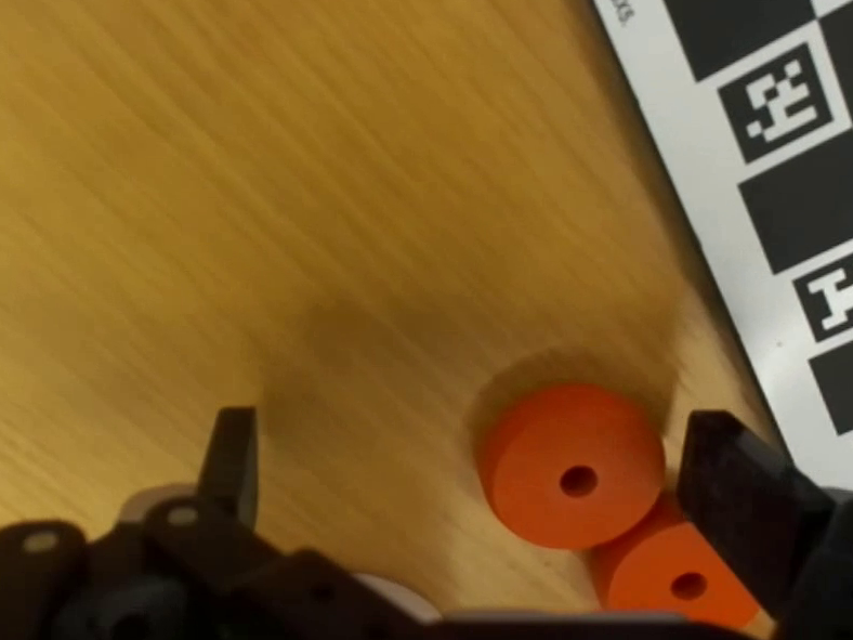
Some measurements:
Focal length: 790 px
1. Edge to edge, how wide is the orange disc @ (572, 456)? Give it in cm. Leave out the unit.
3.6
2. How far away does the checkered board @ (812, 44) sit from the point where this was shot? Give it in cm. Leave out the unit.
13.0
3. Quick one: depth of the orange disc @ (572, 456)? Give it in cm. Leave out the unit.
15.9
